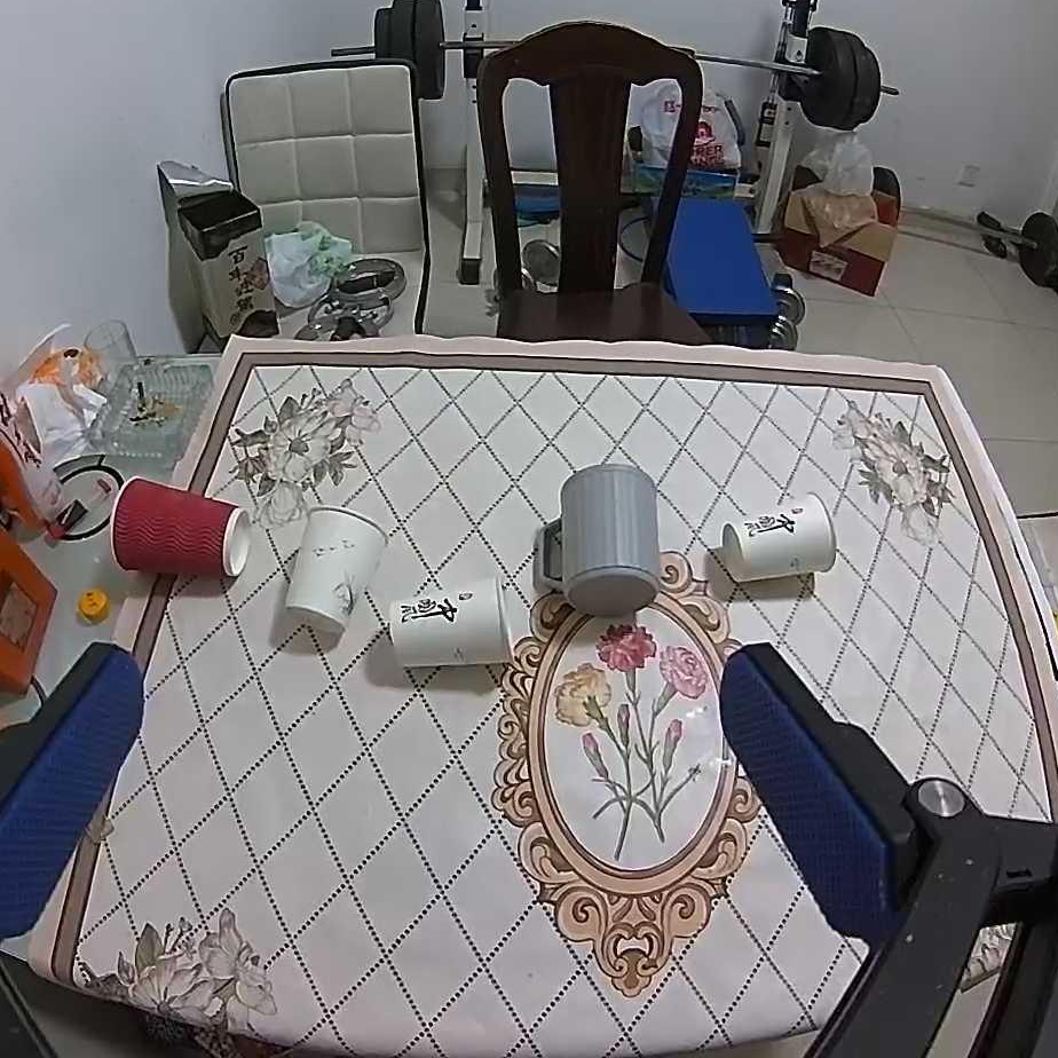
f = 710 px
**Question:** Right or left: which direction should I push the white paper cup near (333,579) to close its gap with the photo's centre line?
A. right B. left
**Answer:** A

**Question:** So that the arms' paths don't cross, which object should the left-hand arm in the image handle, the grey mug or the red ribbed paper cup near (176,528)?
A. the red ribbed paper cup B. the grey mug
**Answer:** A

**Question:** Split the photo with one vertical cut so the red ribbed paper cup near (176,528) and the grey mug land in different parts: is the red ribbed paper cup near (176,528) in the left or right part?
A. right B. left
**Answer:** B

